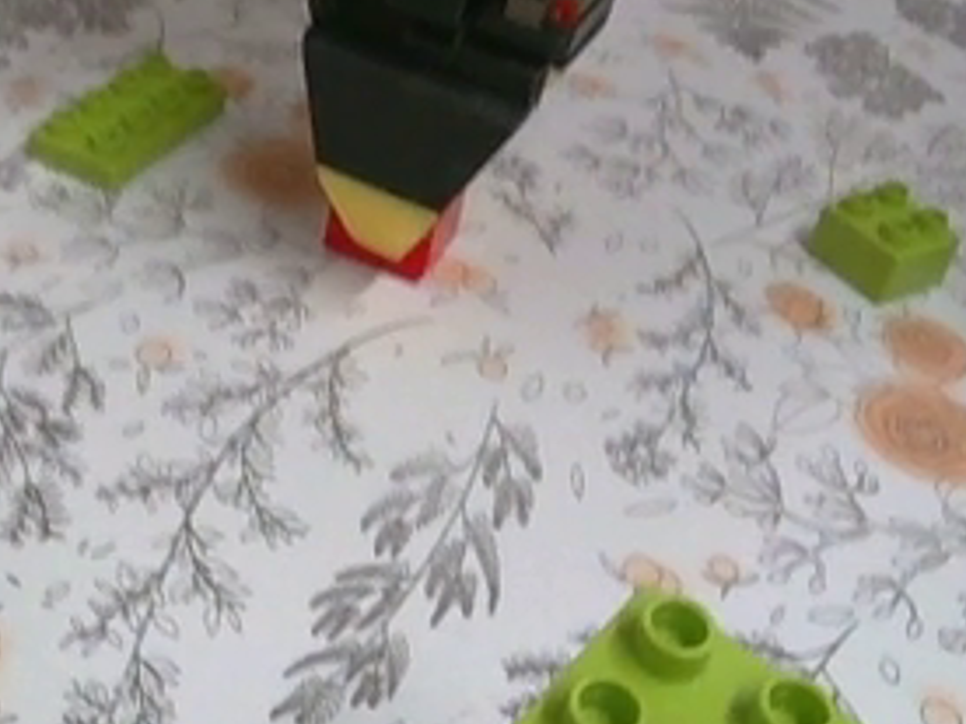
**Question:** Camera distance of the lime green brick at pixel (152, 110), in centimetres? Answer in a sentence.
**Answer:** Along the camera's viewing axis, the lime green brick at pixel (152, 110) is 43.1 centimetres out.

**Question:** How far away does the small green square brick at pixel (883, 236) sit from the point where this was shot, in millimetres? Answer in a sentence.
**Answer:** The z-distance from the camera to the small green square brick at pixel (883, 236) is 418 millimetres.

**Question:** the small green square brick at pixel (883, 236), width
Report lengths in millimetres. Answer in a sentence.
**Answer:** The real-world width of the small green square brick at pixel (883, 236) is close to 40 millimetres.

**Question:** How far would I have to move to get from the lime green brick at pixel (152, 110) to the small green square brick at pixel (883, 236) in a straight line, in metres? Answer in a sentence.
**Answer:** The vector from the lime green brick at pixel (152, 110) to the small green square brick at pixel (883, 236) has a length of 0.230 metres.

